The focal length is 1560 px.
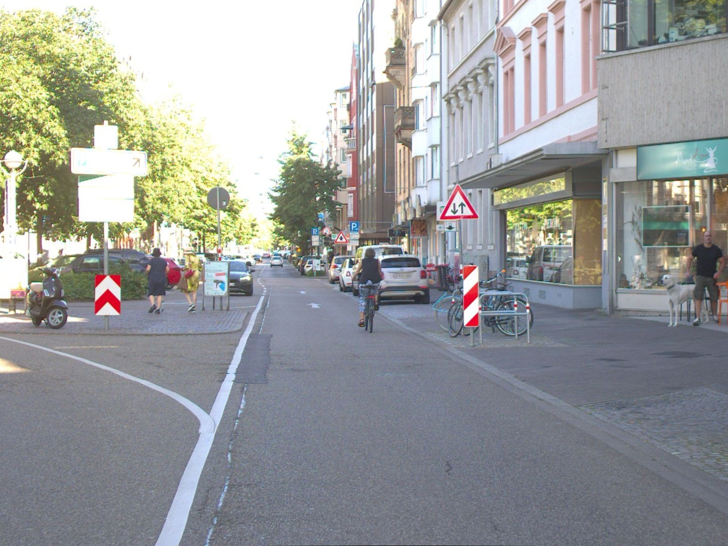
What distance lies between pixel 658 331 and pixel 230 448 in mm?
15986

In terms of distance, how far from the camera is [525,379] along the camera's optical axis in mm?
18599

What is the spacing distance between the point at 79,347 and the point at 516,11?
30.4 m

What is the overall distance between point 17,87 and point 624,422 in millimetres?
40187

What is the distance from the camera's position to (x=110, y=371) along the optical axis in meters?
19.1

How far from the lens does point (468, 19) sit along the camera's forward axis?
64.7 m

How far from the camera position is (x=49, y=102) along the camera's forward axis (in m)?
51.0

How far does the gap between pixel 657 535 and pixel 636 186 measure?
2622 cm

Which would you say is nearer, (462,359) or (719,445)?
(719,445)

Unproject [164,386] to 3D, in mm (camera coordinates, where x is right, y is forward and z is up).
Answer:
(-2196, 17256, -1243)

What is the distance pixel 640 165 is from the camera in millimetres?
33160

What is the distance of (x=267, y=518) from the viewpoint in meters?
8.89

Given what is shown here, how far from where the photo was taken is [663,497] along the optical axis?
9.70 m

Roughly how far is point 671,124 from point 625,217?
3.03m

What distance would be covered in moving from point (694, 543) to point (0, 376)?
39.9 feet

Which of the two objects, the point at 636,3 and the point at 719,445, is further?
the point at 636,3

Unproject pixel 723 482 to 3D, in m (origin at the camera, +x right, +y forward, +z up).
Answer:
(2.35, 10.15, -1.36)

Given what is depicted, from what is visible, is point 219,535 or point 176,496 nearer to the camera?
point 219,535

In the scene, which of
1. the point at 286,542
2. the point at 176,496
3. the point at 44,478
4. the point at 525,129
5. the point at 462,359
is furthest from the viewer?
the point at 525,129

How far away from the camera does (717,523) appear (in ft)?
28.5

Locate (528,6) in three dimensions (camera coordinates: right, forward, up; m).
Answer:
(5.24, 49.60, 8.45)

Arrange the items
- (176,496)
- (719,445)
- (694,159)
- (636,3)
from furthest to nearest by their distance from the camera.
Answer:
1. (636,3)
2. (694,159)
3. (719,445)
4. (176,496)

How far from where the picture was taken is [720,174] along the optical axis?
31469 millimetres
